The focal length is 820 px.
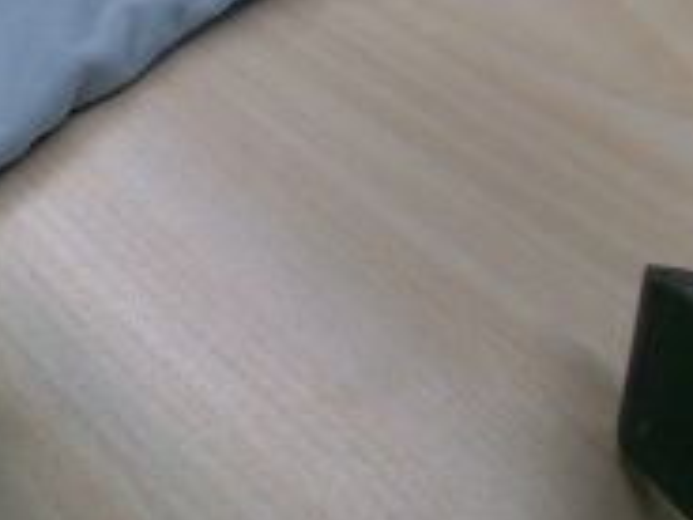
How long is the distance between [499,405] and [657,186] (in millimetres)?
44

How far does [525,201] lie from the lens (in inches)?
4.88

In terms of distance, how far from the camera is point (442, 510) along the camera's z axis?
0.10 metres

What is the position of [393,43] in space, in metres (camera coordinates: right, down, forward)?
(0.007, -0.035, 0.136)

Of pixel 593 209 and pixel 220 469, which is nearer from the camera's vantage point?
pixel 220 469

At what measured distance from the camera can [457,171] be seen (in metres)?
0.12

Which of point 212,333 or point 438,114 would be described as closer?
point 212,333

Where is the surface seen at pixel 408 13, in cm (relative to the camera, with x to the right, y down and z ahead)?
(1.0, -4.1, 14.0)

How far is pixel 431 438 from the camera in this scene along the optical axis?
0.344ft

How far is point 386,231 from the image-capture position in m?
0.12

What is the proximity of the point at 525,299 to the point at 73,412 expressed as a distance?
0.06m

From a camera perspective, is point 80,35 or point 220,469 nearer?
point 220,469

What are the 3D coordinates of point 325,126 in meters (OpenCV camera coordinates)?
(-0.004, -0.020, 0.127)

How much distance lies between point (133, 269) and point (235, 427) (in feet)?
0.09

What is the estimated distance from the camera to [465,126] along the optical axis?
130 mm

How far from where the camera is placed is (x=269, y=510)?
9.8 centimetres

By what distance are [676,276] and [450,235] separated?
0.04 metres

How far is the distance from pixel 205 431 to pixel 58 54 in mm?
63

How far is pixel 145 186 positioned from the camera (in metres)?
0.12

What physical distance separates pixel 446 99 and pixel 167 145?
0.04m

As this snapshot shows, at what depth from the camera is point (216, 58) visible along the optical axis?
0.429 feet
